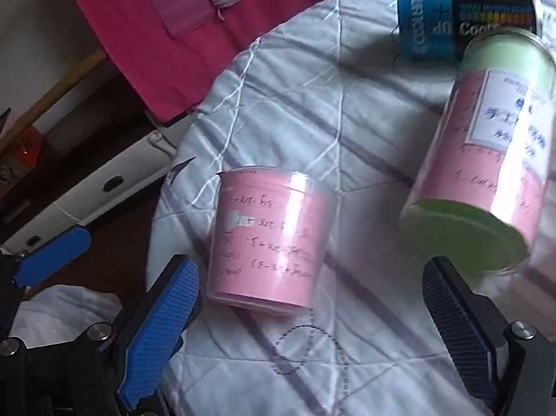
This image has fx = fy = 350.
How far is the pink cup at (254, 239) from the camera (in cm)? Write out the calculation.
Actual size ≈ 5.7 cm
Edge pixels: (213, 234), (323, 248)
Size in the image = √((323 - 213)² + (248 - 234)²) = 111 px
Distance from the camera = focal length × actual size / size in the image = 350 × 5.7 / 111 = 18.0 cm
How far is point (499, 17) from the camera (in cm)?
20.5
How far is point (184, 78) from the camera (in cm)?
101.4
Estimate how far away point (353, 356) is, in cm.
16.4
